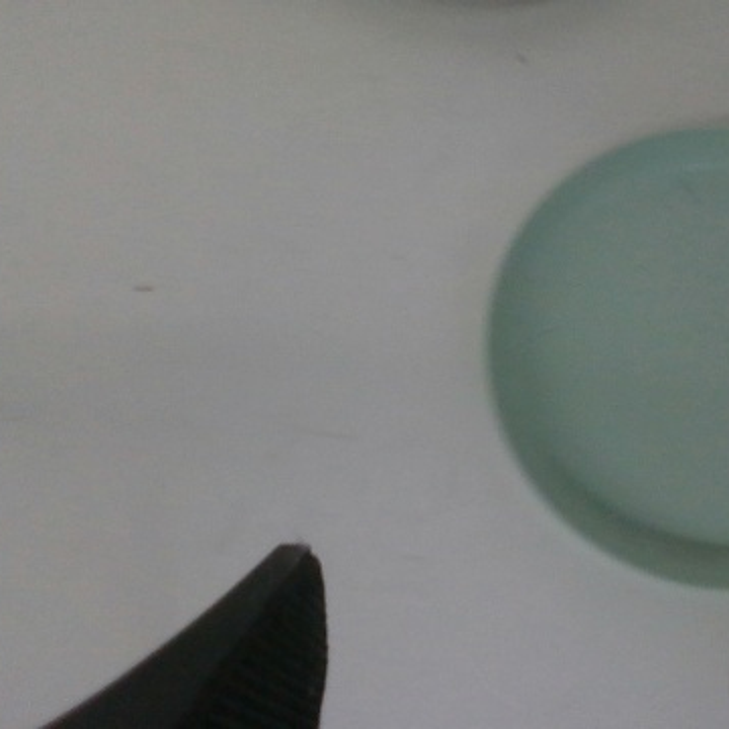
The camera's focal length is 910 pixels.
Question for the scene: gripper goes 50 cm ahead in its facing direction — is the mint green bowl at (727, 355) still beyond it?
no
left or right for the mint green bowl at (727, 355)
right
